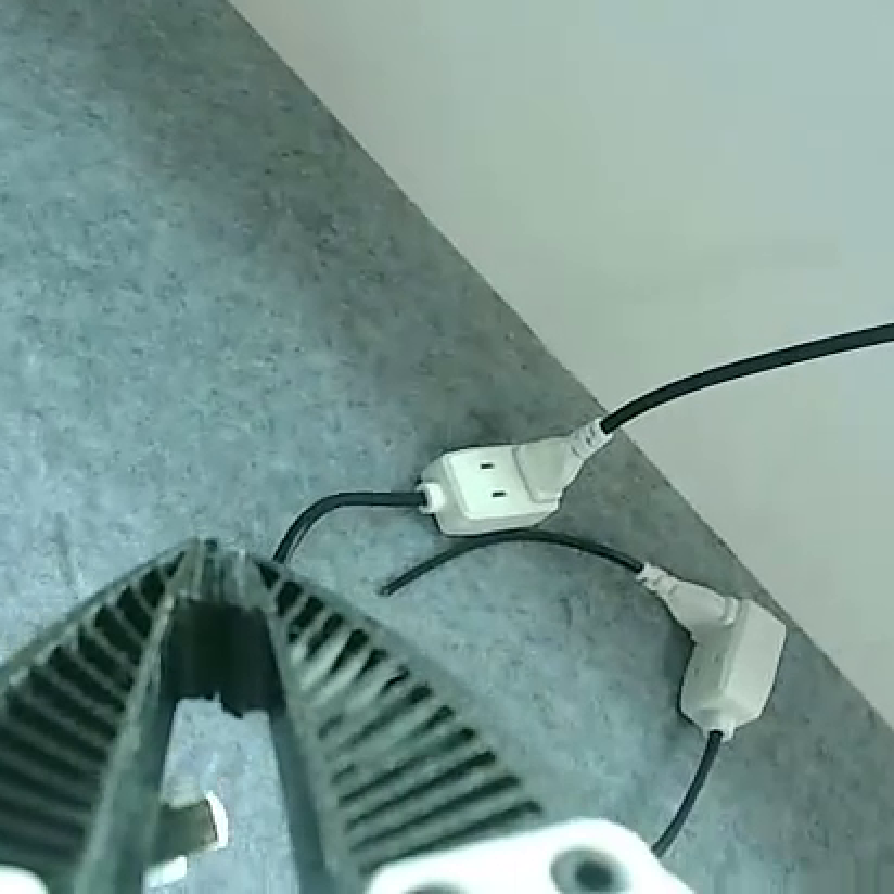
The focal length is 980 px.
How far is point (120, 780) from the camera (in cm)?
8.2
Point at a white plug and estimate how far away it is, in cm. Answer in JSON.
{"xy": [736, 634], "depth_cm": 36.2}
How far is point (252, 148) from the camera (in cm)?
40.0
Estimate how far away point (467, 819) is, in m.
0.080
